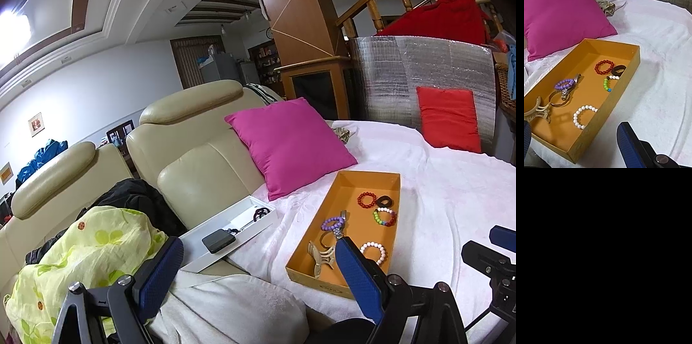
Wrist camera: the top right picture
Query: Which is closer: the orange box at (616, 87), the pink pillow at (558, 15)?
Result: The orange box, it seems.
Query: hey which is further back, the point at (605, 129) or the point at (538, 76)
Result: The point at (538, 76) is the farther one.
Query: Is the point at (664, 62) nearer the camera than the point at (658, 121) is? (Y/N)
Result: N.
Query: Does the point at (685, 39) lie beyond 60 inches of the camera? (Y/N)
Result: N.
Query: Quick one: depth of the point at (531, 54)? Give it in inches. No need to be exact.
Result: It's about 25 inches away.
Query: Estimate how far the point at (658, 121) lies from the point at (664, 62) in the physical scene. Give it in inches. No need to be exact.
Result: They're about 9 inches apart.
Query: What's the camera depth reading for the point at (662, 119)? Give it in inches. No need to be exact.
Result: Looks like 16 inches.
